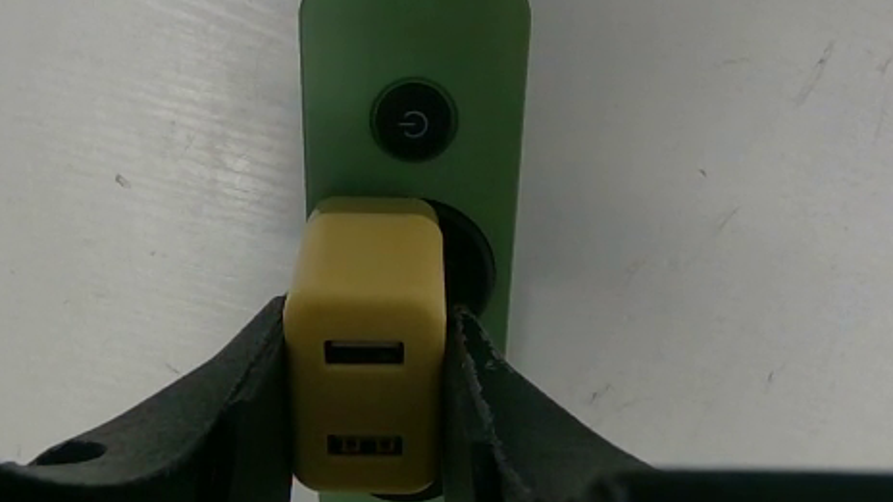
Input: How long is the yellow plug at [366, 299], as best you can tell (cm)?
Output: I'd say 5.4 cm.
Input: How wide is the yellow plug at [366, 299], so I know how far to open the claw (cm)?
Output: Looks like 2.5 cm.
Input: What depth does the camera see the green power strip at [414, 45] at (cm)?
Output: That's 14.5 cm.
